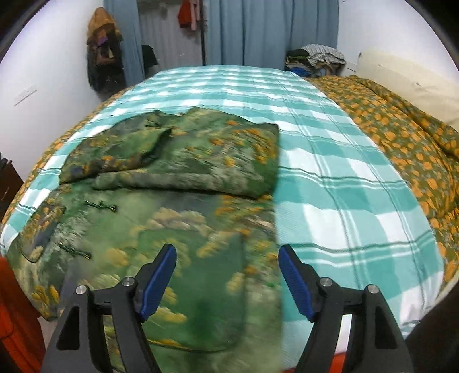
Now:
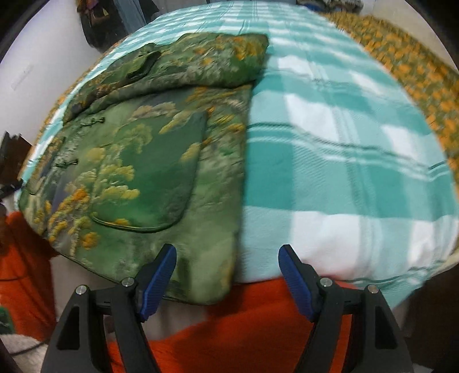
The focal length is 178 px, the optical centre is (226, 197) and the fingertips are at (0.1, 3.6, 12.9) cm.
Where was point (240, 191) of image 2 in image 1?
[281, 311]
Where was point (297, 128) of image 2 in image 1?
[317, 246]
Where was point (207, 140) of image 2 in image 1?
[250, 269]
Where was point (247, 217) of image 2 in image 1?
[287, 330]
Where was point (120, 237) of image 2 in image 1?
[169, 354]
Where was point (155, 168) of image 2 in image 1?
[200, 295]
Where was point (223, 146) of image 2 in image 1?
[266, 278]
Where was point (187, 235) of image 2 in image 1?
[245, 355]
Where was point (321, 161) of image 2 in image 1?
[335, 270]
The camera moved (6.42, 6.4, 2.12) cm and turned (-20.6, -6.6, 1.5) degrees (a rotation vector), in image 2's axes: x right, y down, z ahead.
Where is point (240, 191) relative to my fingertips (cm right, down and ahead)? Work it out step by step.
Same point in image 1: (281, 311)
Lens distortion: too large to triangulate
Depth by eye: about 14.5 cm
Right of the camera = (x - centre x) * depth / focal length = (240 - 226) * 14.5 / 178 = 1.1 cm
Down from the camera = (y - centre y) * depth / focal length = (191 - 197) * 14.5 / 178 = -0.5 cm
Offset = (right, down, depth) - fingertips = (1.1, -0.5, 14.5) - (0.1, 3.6, 12.9) = (1.0, -4.1, 1.6) cm
Is that point where the fingertips would close? no
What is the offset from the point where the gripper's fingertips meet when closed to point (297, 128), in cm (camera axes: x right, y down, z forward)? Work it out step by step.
Same point in image 1: (317, 246)
Lens distortion: too large to triangulate
Depth by eye: about 18.6 cm
Right of the camera: about 8.3 cm
Down from the camera: about -8.1 cm
Offset = (right, down, depth) - fingertips = (8.3, -8.1, 18.6) - (0.1, 3.6, 12.9) = (8.2, -11.7, 5.7) cm
Is that point where the fingertips would close? no
